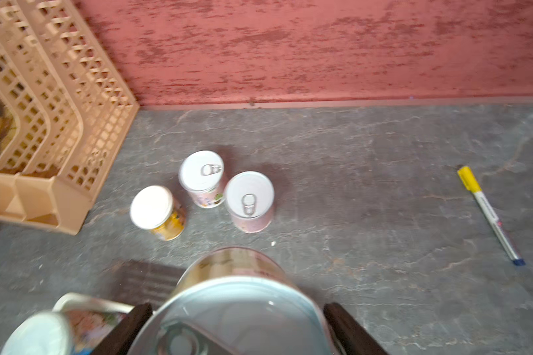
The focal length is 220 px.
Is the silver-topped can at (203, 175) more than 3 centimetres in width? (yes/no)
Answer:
yes
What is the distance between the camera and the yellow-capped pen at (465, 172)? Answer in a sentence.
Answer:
From the viewpoint of this photo, the yellow-capped pen at (465, 172) is 34.8 centimetres away.
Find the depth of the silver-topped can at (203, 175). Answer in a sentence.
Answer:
The range from the camera to the silver-topped can at (203, 175) is 36.9 centimetres.
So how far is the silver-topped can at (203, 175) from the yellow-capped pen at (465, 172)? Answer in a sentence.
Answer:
The straight-line distance between the silver-topped can at (203, 175) and the yellow-capped pen at (465, 172) is 41.4 centimetres.
